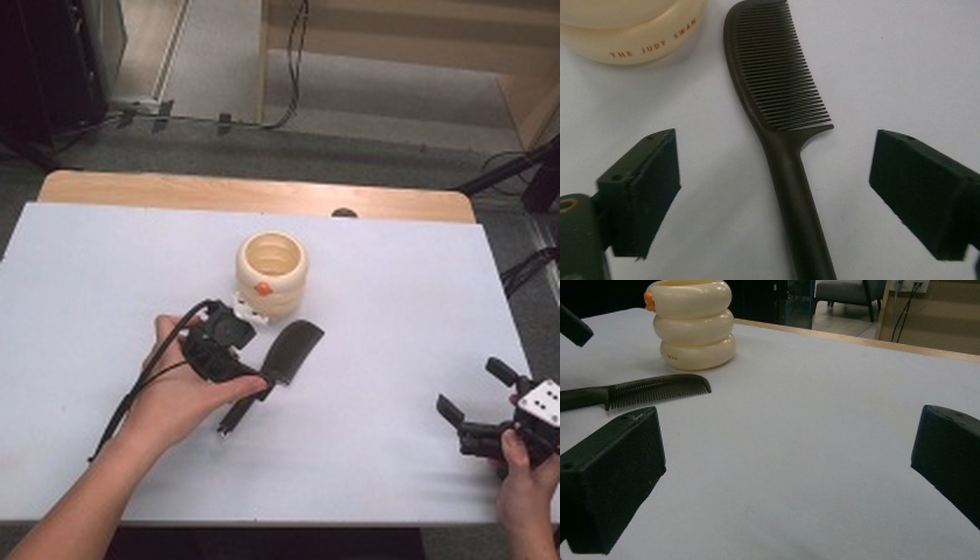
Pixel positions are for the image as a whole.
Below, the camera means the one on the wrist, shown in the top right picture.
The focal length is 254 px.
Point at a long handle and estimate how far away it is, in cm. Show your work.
Location: (800, 198)
Edge pixels: (783, 217), (815, 209)
Apparent size = √((815 − 783)² + (217 − 209)²) = 33 px
Actual size ≈ 1.8 cm
Depth = focal length × actual size / apparent size = 254 × 1.8 / 33 = 13.9 cm
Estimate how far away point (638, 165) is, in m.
0.073
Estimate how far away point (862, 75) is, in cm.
17.0
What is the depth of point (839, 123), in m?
0.160
